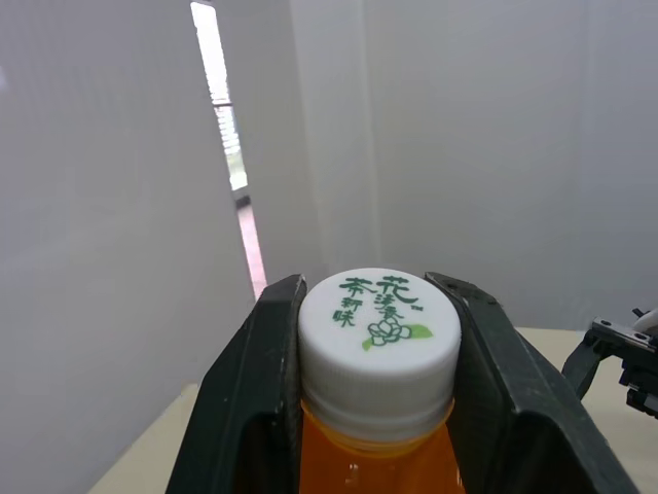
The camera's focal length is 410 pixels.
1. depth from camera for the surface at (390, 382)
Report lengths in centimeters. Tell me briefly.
I'd say 6.5 cm.
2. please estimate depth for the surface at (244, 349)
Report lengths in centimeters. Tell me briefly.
Roughly 6.7 cm from the viewpoint.
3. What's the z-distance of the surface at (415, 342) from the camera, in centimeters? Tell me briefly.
Roughly 6.9 cm.
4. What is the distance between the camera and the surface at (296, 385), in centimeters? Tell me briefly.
Somewhere near 7.1 cm.
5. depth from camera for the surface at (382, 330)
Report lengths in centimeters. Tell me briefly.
That's 7.2 cm.
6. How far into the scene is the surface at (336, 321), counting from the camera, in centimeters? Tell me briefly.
Its depth is about 7.4 cm.
